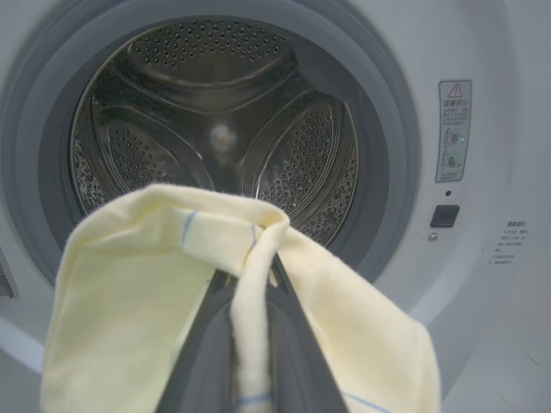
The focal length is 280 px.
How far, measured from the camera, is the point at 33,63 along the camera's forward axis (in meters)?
0.17

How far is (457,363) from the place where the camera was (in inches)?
13.04

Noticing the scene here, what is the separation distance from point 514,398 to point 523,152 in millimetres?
738

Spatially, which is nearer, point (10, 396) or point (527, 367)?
point (10, 396)

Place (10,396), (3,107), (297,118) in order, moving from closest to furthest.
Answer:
(3,107) < (10,396) < (297,118)

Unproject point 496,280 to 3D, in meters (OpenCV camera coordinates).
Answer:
(0.201, 0.068, 0.267)

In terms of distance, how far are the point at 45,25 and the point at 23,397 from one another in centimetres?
33.8

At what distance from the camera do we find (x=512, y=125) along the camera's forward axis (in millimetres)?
205

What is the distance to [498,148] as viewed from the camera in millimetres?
211

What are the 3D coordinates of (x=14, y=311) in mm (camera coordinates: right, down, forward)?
(-249, 100, 231)

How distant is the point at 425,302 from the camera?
0.27 m

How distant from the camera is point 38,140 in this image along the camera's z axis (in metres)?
0.19

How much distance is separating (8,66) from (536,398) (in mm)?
1055

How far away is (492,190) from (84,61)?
0.30 meters

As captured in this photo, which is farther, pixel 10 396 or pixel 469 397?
pixel 469 397

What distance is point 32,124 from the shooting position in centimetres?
18.0

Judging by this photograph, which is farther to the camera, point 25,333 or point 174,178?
point 174,178

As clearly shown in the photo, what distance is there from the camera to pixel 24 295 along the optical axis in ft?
0.75

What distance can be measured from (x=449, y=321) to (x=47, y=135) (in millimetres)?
387

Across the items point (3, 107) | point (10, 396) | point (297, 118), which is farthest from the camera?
point (297, 118)

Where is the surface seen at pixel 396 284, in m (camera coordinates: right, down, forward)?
(0.111, 0.072, 0.264)

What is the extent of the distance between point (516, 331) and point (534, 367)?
0.12 m

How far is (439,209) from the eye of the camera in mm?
238
